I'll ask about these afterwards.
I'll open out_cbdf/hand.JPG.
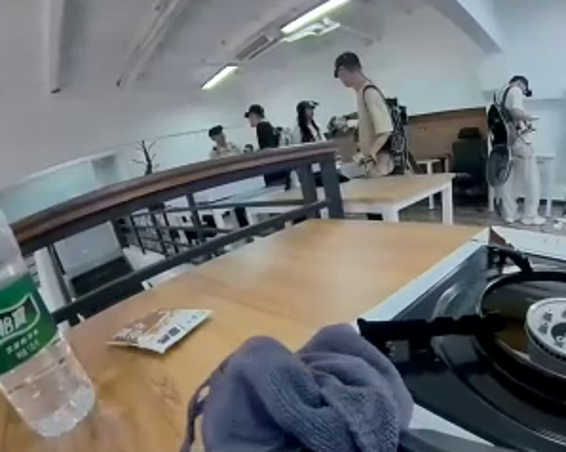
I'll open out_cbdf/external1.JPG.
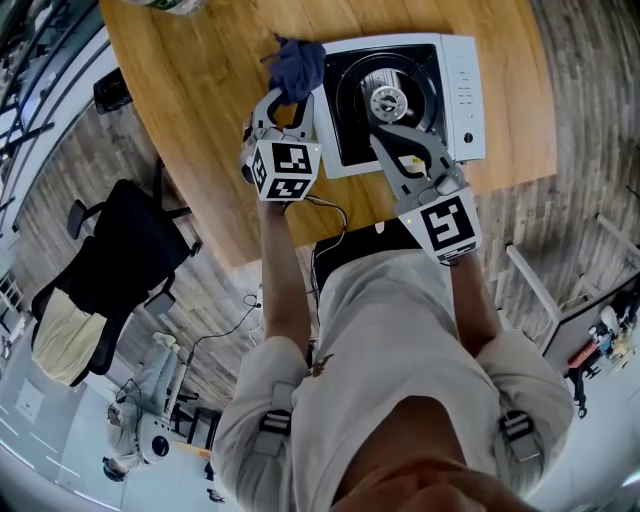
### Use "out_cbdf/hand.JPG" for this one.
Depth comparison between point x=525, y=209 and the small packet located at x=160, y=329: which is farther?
point x=525, y=209

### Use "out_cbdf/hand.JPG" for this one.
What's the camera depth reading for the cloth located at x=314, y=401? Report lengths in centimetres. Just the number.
8.8

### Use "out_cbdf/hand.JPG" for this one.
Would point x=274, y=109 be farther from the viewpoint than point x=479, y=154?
Yes

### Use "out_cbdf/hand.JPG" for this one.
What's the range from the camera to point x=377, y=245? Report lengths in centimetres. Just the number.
56.1

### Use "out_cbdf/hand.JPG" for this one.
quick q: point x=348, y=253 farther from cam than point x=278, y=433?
Yes

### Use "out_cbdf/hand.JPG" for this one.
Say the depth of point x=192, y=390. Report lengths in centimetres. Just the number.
26.7

